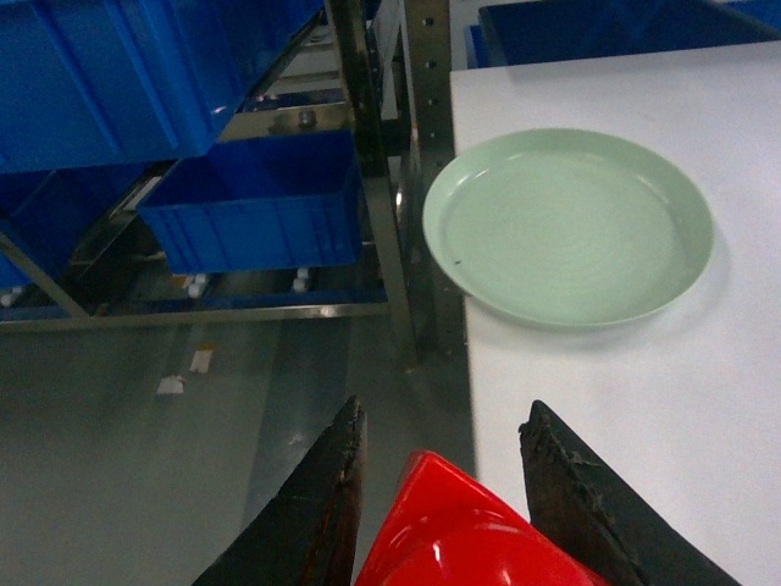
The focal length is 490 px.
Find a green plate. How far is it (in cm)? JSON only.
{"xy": [568, 226], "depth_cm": 36.3}
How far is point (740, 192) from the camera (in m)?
0.375
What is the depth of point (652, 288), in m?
0.308
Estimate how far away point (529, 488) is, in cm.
9.1
